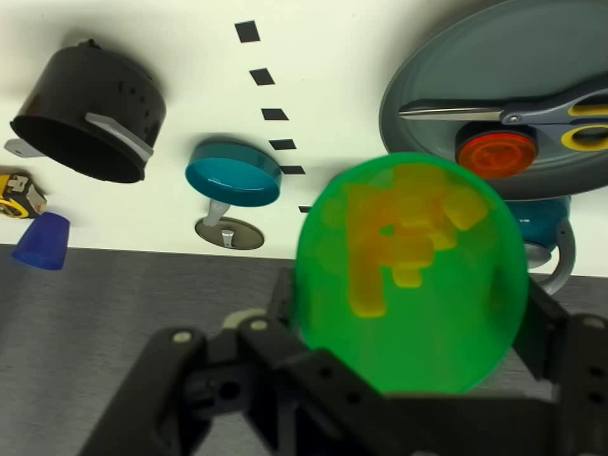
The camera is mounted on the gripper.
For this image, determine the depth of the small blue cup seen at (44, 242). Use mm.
703 millimeters.
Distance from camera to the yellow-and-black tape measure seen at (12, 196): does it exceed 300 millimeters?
Yep.
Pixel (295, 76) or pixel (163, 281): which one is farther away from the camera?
Pixel (163, 281).
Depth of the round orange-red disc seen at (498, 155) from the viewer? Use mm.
430 millimeters.
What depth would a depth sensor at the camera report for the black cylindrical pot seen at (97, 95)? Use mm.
382 millimeters.
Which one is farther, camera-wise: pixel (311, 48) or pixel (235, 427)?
Pixel (235, 427).
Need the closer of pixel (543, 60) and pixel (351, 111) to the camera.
Pixel (543, 60).
